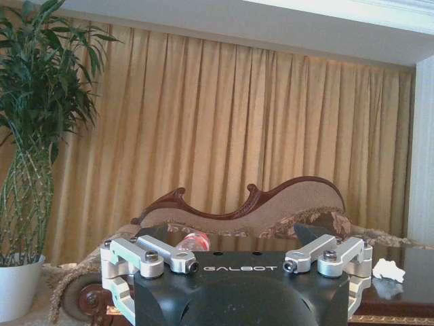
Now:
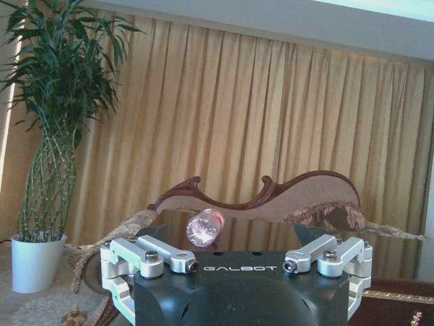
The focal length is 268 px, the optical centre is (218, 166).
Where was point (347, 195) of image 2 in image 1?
[332, 200]
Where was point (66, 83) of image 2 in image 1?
[39, 96]
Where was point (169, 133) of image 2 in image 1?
[152, 143]
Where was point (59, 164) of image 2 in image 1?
[34, 181]
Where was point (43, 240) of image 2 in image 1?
[19, 262]
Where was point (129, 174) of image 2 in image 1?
[111, 187]
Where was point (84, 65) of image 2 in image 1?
[59, 76]
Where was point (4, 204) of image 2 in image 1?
out of view
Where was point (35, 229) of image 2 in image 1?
[9, 251]
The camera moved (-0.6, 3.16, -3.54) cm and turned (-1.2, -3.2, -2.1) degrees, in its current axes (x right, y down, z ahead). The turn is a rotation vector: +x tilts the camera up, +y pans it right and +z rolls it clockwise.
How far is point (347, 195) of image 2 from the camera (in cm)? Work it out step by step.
Same point in image 1: (332, 200)
Lens distortion: small
Without the rotation = (332, 200) rotated by (1.2, 3.2, 2.1) degrees = (349, 200)
Parallax in y = 200 - 195 = 5 px, too small to triangulate
Estimated depth ~ 212.5 cm
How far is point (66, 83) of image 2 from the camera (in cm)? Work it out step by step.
Same point in image 1: (39, 96)
Lens distortion: small
Without the rotation = (39, 96) rotated by (1.2, 3.2, 2.1) degrees = (62, 86)
Parallax in x = 62 - 66 = -4 px, too small to triangulate
Estimated depth ~ 178.0 cm
